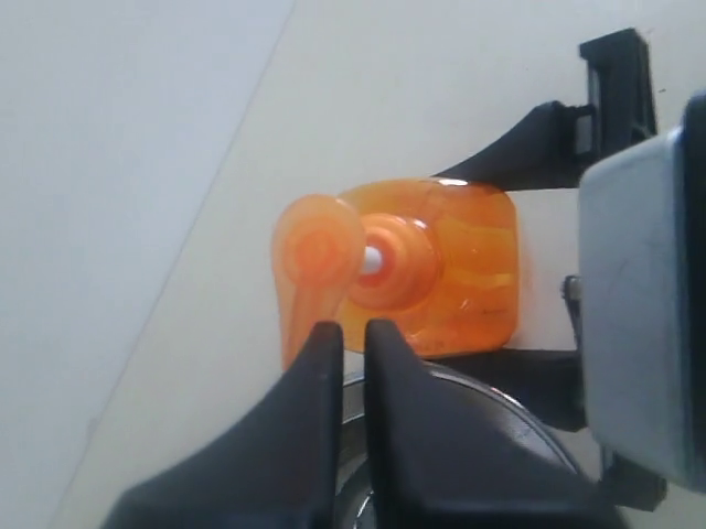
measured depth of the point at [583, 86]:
43 cm
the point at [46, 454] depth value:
41 cm
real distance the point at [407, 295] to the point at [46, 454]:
36 cm
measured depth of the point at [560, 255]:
38 cm
